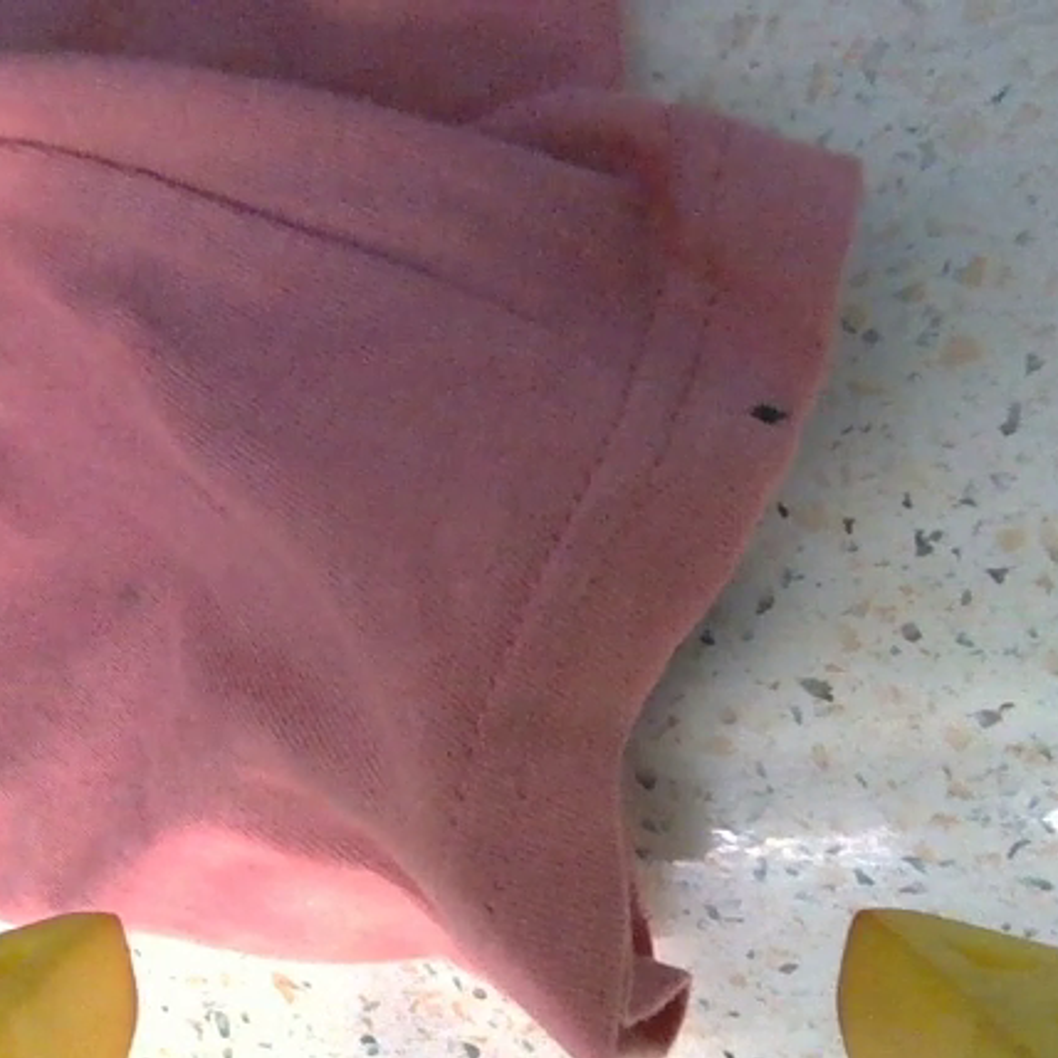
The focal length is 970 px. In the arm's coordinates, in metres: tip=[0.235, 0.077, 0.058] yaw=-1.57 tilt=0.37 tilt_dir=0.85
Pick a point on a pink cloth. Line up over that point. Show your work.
Pink cloth: pixel (238, 421)
Where the gripper would land: (530, 873)
Offset right in the image ≈ -0.040 m
Offset up in the image ≈ 0.051 m
Image right, in the arm's axes = (cos(yaw), sin(yaw)) = (cos(-1.57), sin(-1.57)) = (0.001, -1.000)
Image up, in the arm's axes = (-sin(yaw), cos(yaw)) = (1.000, 0.001)
Move = offset right · image right + offset up · image up = -0.040 · (0.001, -1.000) + 0.051 · (1.000, 0.001) = (0.051, 0.040) m
Target = tip + move = (0.235, 0.077) + (0.051, 0.040) = (0.286, 0.117) m
Length of the move = √(0.051² + 0.040²) = 0.065 m
Lined up before the move (within 0.02 m)? 0.065 ≥ 0.02, so no
